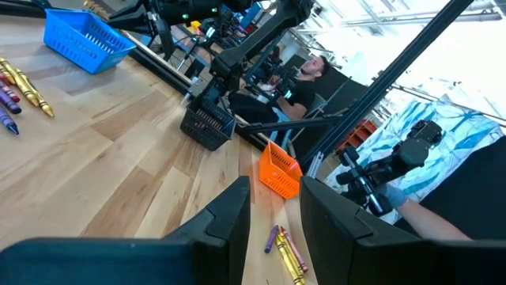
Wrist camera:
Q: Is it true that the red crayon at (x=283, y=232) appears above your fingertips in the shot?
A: no
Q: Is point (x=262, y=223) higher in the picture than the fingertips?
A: no
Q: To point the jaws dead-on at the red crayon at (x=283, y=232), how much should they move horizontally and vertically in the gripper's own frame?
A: 4.2 cm right, then 26.4 cm down
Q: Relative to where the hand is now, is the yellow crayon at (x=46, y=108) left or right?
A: left
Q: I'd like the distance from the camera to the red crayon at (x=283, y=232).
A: 48.2 cm
